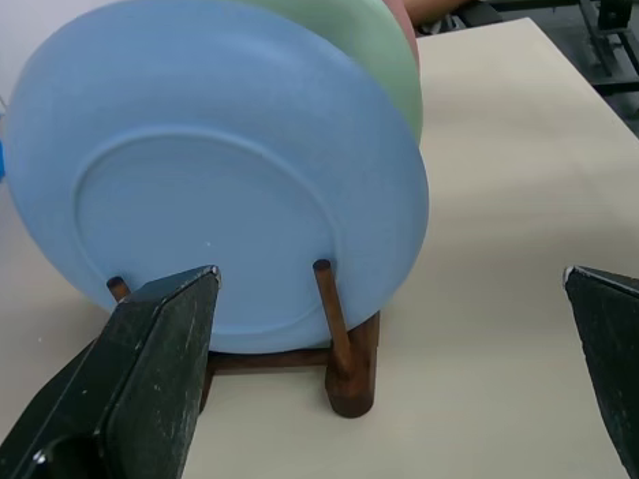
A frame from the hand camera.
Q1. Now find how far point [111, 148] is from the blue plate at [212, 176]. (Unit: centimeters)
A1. That's roughly 3.8 cm.

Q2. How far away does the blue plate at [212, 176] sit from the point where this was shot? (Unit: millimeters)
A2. Around 209 mm.

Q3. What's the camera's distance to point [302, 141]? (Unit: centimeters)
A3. About 19.8 cm from the camera.

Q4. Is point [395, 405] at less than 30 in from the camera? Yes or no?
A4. yes

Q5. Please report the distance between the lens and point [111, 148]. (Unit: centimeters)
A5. Depth: 20.4 cm.

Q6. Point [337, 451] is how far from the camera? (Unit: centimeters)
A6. 26.7 cm.

